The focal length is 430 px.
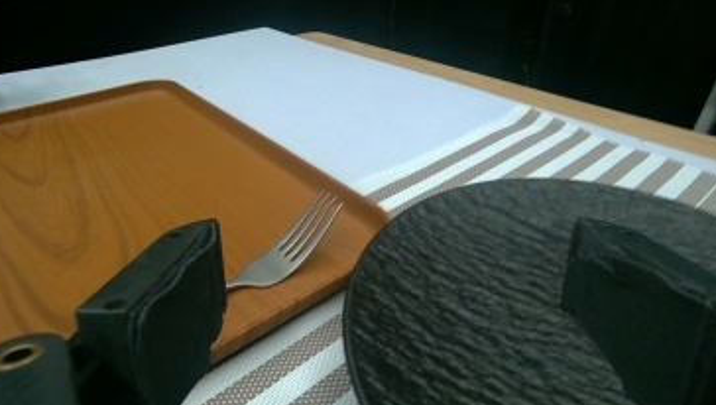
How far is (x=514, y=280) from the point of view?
202mm

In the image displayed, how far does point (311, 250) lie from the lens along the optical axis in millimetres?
223

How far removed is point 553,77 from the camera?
5.030 feet

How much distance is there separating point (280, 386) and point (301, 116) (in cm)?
28.0

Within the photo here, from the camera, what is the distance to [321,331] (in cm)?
19.3

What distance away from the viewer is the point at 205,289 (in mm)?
82

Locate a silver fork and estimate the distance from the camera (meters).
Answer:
[290, 246], 0.230 meters

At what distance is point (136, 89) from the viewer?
45.3 cm

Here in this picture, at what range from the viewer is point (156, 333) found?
6.5cm

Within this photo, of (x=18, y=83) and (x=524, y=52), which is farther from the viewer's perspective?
(x=524, y=52)

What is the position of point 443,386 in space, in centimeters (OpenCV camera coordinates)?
(3.1, 6.7, 15.3)

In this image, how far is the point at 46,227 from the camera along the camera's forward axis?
261 millimetres

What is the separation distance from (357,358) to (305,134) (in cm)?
24.8

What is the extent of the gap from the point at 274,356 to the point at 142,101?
0.359 m

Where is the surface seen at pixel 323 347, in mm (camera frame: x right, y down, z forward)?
(-15, 64, 186)

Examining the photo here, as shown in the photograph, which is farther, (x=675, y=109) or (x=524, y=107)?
(x=675, y=109)

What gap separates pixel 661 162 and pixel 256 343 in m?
0.309

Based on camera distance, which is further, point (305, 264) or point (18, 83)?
point (18, 83)
